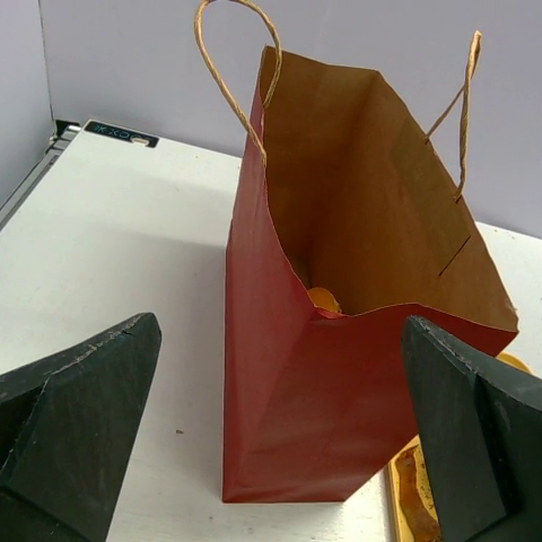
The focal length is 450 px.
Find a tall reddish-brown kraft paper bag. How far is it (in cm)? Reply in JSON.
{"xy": [353, 213], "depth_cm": 46.7}
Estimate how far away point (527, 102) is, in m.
0.671
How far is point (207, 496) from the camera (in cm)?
37.8
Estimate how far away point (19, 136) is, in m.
0.605
